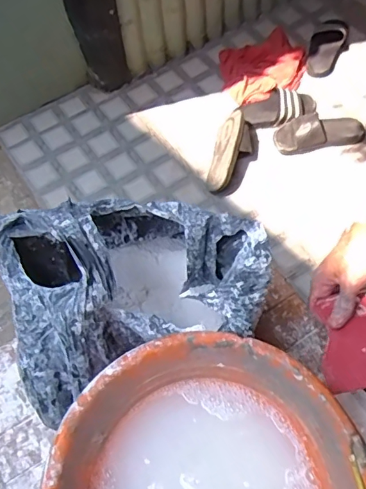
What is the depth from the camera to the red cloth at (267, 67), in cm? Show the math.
Opposite edges: (223, 86), (305, 52)
Physical size across the view ≈ 28.4 cm
Apparent size = √((305 − 223)² + (86 − 52)²) = 89 px
Focal length ≈ 470 px
Depth = focal length × physical size / apparent size = 470 × 28.4 / 89 = 150.0 cm
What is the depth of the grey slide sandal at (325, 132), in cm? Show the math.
Opposite edges: (273, 140), (362, 124)
Physical size across the view ≈ 26.5 cm
Apparent size = √((362 − 273)² + (140 − 124)²) = 90 px
Depth = focal length × physical size / apparent size = 470 × 26.5 / 90 = 138.4 cm
